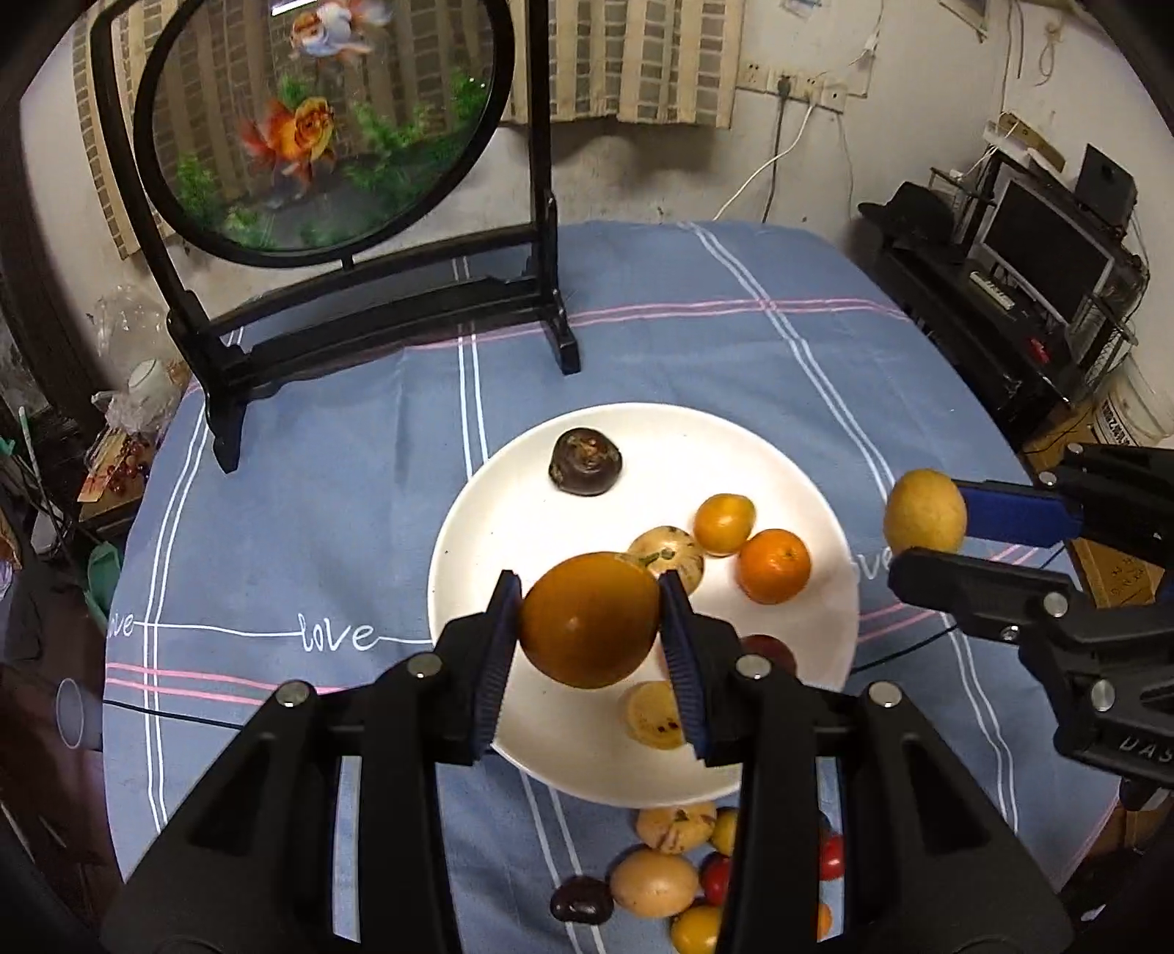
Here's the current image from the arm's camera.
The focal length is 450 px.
Input: Cutting a strip off one side of this photo to lose the orange fruit at (772,571) but keep the dark fruit at (585,461), which side should I cut, right or left?
Output: Right
Input: Sharing only one half of the picture, left or right, which half would mostly leave out the speckled yellow fruit at (927,508)?
Output: Left
Input: If the dark fruit at (585,461) started tipping sideways toward the orange fruit at (772,571), which side of the dark fruit at (585,461), left or right as the camera sees it, would need a brace?
Output: Right
